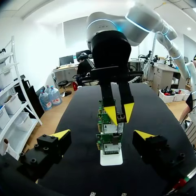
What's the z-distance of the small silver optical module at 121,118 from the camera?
17.3 cm

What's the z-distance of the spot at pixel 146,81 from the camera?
259.3 cm

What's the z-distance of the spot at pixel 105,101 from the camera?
17.9 cm

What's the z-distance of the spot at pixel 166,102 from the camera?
153.7 cm

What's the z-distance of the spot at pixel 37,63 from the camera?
180.0 cm

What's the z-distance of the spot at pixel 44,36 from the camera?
184.1 cm

